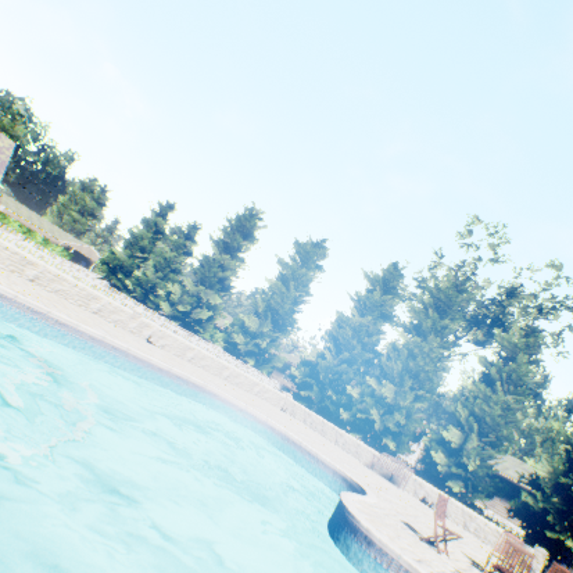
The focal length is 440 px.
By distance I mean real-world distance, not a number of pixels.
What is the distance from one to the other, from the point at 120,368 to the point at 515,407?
1864 centimetres

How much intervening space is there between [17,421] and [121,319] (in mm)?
8492

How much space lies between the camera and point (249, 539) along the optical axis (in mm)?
11649

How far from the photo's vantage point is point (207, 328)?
38920mm

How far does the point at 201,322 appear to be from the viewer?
41354mm

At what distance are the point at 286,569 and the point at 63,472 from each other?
19.2ft

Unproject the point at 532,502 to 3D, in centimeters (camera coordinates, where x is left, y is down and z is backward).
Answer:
(-1105, 976, -1844)

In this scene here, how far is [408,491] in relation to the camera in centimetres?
1937

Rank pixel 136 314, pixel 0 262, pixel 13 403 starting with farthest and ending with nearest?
pixel 136 314, pixel 0 262, pixel 13 403

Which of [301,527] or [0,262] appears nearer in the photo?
[301,527]

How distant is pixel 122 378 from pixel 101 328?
2176mm

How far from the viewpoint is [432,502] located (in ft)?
60.8

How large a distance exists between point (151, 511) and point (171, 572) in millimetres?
2274

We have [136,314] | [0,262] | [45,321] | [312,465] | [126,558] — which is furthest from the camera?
[136,314]

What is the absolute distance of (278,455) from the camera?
51.4 ft

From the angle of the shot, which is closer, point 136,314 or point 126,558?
point 126,558

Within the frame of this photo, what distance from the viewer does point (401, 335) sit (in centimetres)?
2526

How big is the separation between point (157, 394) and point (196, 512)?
15.0ft

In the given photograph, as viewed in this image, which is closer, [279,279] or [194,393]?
[194,393]

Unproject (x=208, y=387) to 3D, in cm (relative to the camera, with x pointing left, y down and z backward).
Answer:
(273, 372, -1620)

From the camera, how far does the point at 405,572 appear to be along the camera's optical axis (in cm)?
697

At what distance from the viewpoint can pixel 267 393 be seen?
25.2 m

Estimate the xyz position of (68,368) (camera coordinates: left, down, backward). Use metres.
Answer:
(6.04, 2.36, -13.02)
